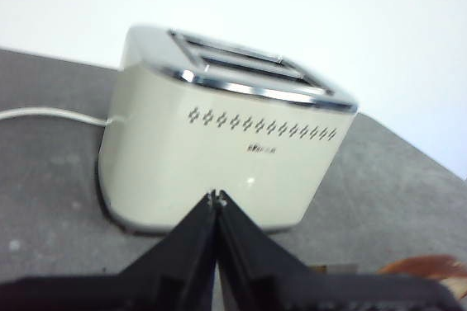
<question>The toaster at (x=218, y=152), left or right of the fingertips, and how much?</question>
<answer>0.002 metres right</answer>
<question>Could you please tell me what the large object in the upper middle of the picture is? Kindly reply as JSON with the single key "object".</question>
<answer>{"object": "toaster"}</answer>
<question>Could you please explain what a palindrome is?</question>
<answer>A palindrome is a word or phrase that reads the same forwards and backwards, such as "level".</answer>
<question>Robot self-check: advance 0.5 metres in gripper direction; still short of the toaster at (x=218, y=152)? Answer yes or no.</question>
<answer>no</answer>
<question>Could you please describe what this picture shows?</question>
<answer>A cream toaster with a shiny metal top and a white cord stands on a grey speckled surface, with dark gripper fingers in the foreground and part of a brownish-orange object at the lower right.</answer>
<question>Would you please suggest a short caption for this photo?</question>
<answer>Cream toaster on a grey surface</answer>
